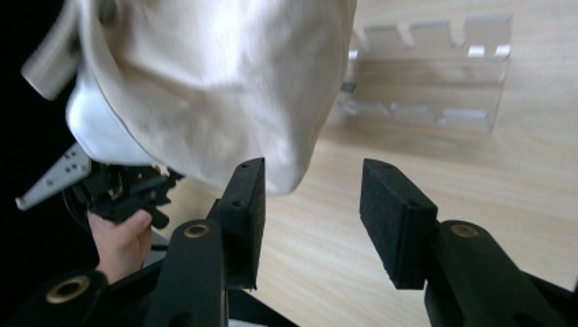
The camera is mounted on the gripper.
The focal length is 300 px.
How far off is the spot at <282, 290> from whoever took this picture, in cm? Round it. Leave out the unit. 36
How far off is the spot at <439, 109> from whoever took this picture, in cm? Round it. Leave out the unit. 27
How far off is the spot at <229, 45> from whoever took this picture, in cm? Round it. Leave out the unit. 13
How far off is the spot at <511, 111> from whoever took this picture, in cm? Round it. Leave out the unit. 24
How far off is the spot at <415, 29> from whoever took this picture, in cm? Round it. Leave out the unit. 23
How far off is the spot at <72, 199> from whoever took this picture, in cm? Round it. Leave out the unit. 31
